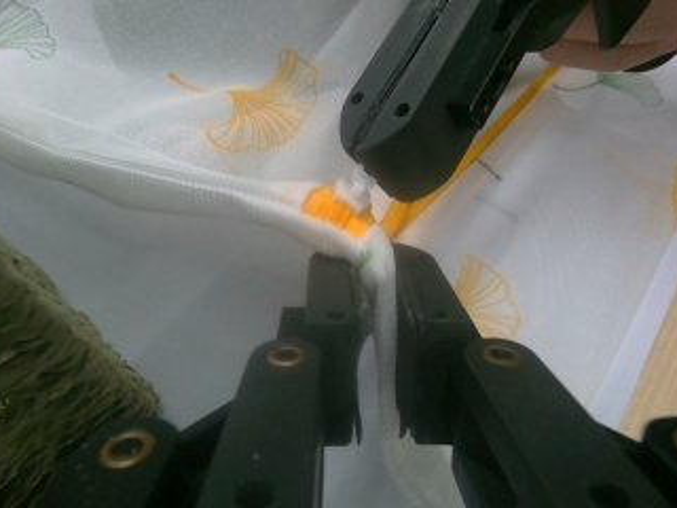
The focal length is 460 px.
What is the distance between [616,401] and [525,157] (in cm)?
10.7

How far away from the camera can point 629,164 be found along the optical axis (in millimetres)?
217

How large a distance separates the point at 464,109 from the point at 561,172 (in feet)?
0.459

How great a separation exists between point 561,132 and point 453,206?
2.97 inches

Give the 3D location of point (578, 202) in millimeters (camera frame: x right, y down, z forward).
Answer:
(103, -22, 201)

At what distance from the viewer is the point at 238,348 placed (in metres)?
0.150

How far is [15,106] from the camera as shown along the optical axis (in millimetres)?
167

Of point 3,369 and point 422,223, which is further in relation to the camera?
point 422,223

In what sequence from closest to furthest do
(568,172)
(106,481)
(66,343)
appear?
(106,481), (66,343), (568,172)

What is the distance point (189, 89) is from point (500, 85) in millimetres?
142

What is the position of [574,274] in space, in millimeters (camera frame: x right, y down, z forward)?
(92, 8, 182)

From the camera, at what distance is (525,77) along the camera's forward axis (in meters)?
0.232

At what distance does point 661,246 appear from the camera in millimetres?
196

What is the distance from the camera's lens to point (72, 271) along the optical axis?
6.11 inches

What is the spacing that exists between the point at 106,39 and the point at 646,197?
24.5 cm

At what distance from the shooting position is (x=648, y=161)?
0.720ft

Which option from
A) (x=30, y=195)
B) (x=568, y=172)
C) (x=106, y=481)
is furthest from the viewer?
(x=568, y=172)

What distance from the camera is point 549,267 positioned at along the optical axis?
18.1 centimetres

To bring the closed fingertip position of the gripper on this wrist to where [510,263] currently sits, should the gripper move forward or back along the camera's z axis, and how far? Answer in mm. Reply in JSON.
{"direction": "forward", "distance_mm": 66}

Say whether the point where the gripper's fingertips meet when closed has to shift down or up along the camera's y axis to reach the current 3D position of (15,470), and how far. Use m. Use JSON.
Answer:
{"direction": "down", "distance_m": 0.035}

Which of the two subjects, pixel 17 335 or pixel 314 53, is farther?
pixel 314 53

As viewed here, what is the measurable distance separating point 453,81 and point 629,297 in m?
0.138

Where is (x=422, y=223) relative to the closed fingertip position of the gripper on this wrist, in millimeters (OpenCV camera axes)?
(27, -20, 71)

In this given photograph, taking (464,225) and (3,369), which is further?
(464,225)

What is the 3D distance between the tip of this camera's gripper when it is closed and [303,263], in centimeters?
5.7

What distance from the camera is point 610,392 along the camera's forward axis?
0.516 feet

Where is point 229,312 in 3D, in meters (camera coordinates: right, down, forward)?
(-0.037, 0.020, 0.156)
